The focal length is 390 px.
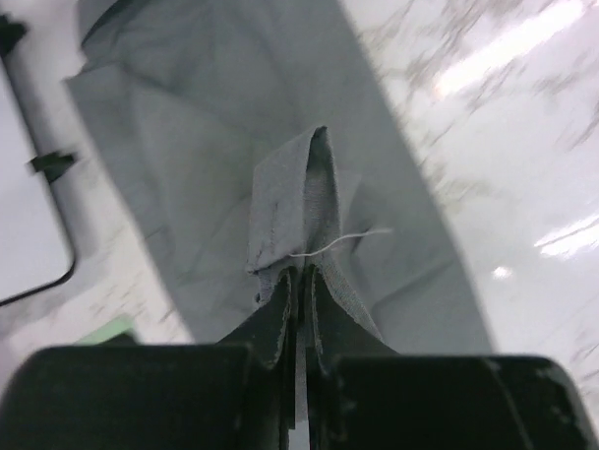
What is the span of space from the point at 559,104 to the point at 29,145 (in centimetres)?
45.2

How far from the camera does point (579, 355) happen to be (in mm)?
269

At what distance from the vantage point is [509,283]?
278 mm

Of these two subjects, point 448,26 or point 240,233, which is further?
point 240,233

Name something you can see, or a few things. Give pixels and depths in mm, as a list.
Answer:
- grey cloth (292, 203): 157 mm

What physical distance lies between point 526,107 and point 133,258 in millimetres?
377

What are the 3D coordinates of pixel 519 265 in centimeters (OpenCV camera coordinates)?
(15.9, 2.9, 27.3)

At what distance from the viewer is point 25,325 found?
1.617 ft

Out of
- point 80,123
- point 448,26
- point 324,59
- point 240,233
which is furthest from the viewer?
point 80,123

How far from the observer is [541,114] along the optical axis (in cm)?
25.3

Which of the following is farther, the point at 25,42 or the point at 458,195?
the point at 25,42

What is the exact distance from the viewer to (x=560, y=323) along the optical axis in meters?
0.27

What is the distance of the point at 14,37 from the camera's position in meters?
0.40

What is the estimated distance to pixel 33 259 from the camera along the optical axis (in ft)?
1.20

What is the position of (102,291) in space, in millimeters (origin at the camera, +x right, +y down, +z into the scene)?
(-219, 75, 430)

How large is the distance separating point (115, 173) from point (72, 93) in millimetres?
92

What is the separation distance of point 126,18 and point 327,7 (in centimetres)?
19.2

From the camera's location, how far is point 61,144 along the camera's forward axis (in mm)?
413
